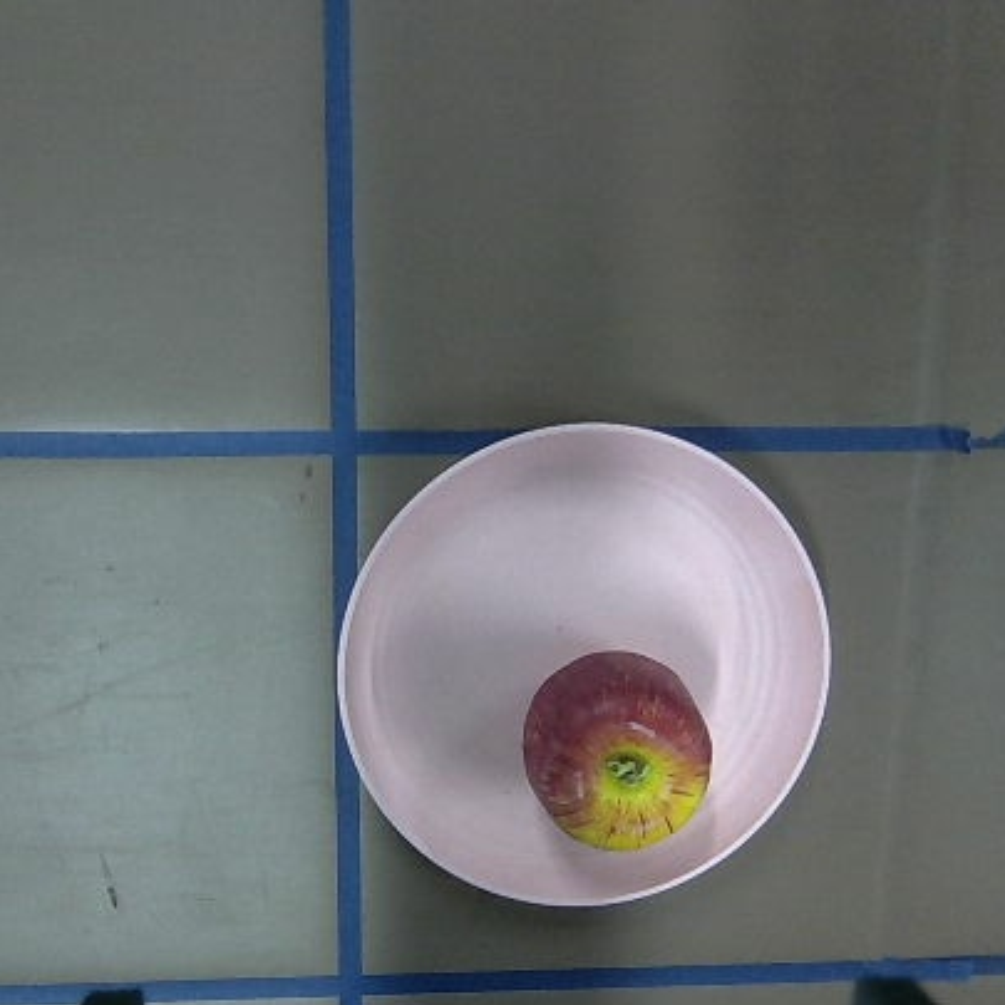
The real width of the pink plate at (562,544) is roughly 0.199 meters.
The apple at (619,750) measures 0.069 meters across.
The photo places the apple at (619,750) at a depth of 0.423 meters.
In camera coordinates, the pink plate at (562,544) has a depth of 0.476 meters.
